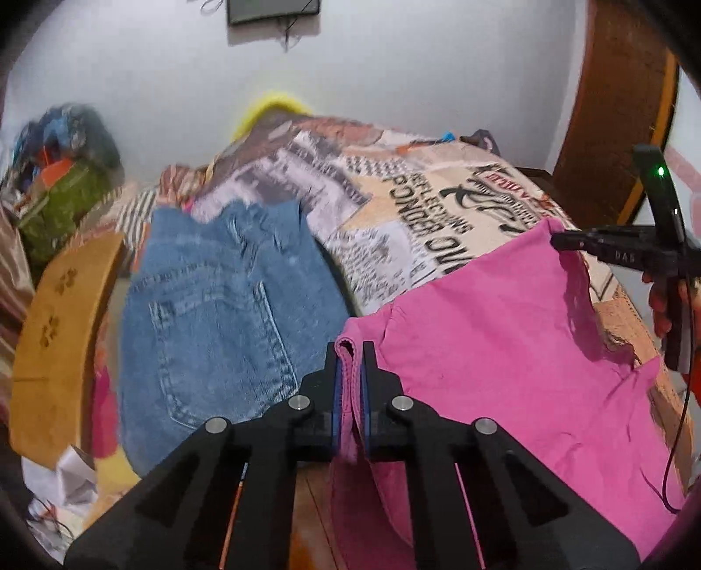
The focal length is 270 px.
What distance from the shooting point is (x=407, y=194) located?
1.387 feet

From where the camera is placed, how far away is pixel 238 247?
0.836ft

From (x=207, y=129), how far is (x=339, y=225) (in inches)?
45.02

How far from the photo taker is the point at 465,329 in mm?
152

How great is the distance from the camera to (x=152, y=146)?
3.107ft

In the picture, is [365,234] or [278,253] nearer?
[278,253]

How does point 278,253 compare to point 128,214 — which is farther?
point 128,214

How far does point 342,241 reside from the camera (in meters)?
0.372

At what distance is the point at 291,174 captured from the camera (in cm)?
42.6

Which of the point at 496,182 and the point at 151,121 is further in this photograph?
the point at 151,121

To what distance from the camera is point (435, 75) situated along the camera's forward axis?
3.512 feet

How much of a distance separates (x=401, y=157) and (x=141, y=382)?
0.528 m

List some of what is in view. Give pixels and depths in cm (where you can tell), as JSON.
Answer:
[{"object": "printed cover", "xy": [421, 206], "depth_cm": 40.0}, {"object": "wooden door", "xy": [614, 110]}]

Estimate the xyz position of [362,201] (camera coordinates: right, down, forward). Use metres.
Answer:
(0.017, -0.128, 0.411)

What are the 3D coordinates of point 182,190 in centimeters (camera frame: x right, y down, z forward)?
(-48.0, -26.0, 61.8)

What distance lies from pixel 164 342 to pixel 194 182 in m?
0.636

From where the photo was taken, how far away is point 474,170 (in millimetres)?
436

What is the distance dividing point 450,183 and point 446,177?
0.069 feet
